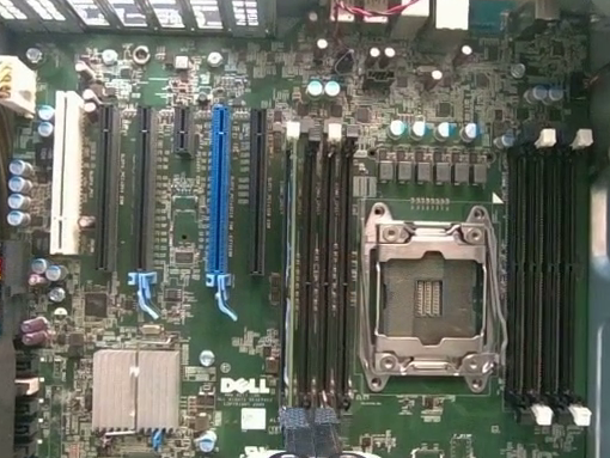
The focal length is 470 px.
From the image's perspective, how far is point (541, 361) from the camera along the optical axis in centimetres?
26.5

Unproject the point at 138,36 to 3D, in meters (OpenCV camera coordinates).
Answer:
(-0.094, -0.108, 0.264)

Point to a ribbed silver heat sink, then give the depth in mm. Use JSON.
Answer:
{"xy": [136, 388], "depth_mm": 244}

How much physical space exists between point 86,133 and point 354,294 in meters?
0.173

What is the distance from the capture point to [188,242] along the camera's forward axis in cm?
25.8

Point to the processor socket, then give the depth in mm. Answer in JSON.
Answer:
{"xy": [429, 297], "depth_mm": 262}

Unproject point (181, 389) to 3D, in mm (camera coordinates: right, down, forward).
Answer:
(-68, 88, 252)

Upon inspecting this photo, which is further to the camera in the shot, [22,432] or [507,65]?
[507,65]

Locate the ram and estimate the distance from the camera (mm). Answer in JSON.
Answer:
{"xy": [288, 280], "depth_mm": 255}

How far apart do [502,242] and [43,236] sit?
0.834ft

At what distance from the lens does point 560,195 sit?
273 millimetres

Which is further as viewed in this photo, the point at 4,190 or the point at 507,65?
the point at 507,65

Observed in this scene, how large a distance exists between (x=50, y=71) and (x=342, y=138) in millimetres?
167

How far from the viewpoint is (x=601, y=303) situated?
262mm

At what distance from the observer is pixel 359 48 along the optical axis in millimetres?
270

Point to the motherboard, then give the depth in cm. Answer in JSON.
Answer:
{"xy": [477, 99], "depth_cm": 27.4}

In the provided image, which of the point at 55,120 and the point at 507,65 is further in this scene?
the point at 507,65

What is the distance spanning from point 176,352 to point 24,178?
0.413 feet

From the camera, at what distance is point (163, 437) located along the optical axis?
248 mm

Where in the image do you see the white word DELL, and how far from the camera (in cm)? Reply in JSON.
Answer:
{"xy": [241, 384], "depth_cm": 25.4}

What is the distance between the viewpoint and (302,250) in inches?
10.20

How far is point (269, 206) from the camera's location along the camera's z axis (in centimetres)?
26.2
